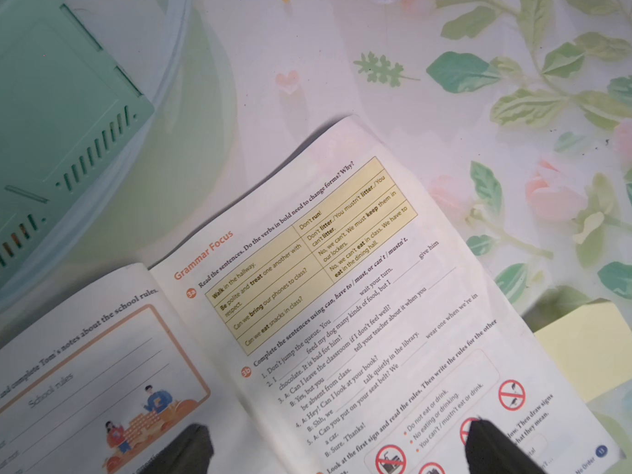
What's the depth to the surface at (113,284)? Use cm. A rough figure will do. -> 19 centimeters, roughly.
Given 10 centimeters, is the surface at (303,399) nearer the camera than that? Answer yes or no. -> no
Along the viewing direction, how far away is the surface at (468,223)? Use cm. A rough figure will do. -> 20 centimeters or so.
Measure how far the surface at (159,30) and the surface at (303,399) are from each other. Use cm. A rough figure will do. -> I'd say 25 centimeters.
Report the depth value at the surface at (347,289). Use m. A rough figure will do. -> 0.19 meters, roughly.
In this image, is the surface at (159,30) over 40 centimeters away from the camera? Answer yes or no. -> no
